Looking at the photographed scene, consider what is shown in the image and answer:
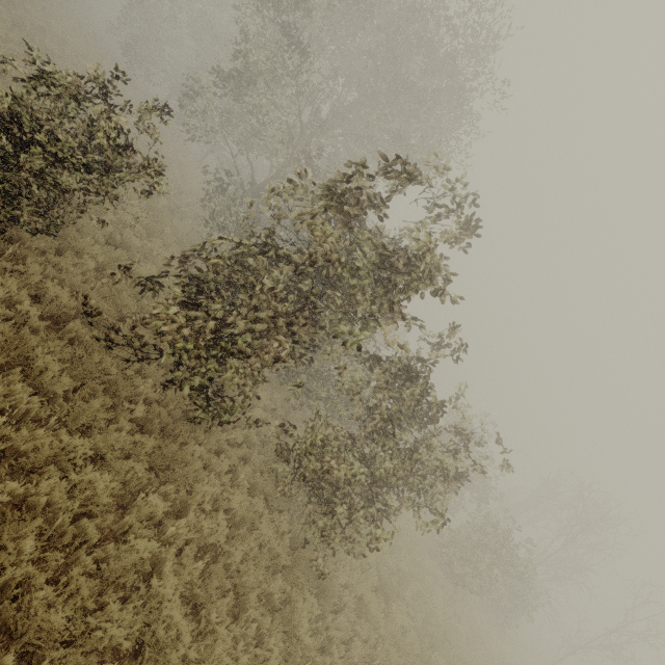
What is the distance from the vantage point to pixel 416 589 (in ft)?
40.7

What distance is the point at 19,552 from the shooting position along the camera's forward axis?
380 cm

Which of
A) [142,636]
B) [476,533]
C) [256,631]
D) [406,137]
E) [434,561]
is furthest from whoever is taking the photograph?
[476,533]

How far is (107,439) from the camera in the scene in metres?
5.50

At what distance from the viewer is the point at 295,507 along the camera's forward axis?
29.8 ft

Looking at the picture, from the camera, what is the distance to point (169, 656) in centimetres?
397

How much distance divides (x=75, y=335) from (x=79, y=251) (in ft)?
9.64

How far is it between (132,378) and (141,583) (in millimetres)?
4062

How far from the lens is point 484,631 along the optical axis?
17.3m

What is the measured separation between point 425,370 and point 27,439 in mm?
6572

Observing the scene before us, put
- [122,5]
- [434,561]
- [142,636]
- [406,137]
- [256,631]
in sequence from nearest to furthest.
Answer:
1. [142,636]
2. [256,631]
3. [406,137]
4. [434,561]
5. [122,5]

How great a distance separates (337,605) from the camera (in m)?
8.43

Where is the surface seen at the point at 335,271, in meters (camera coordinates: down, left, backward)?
(-0.94, -0.04, -5.16)

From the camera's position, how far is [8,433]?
448 centimetres

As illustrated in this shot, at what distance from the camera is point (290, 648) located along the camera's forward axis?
6.16 m

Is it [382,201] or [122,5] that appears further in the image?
[122,5]

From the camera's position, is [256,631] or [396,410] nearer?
[256,631]

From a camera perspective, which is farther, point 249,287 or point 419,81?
point 419,81

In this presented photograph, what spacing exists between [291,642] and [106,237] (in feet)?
35.7

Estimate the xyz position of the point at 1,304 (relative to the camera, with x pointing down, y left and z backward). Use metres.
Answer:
(-0.45, 5.43, -5.46)

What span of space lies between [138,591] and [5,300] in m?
5.18

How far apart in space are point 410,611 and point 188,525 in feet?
32.1
